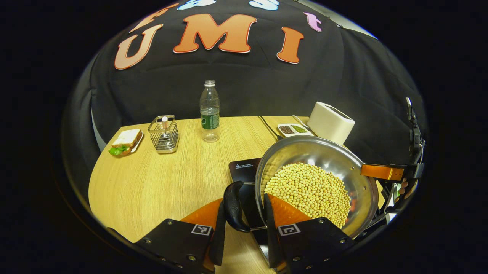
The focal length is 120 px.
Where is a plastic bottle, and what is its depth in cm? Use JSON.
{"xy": [210, 112], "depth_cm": 35.8}
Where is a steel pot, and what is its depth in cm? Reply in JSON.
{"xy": [343, 158], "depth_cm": 21.3}
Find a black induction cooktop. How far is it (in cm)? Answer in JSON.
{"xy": [244, 170], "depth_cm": 25.5}
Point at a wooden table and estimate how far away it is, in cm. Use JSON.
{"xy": [153, 182], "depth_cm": 24.9}
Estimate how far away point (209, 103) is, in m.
0.34
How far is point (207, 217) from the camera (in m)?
0.09
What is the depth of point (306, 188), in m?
0.20
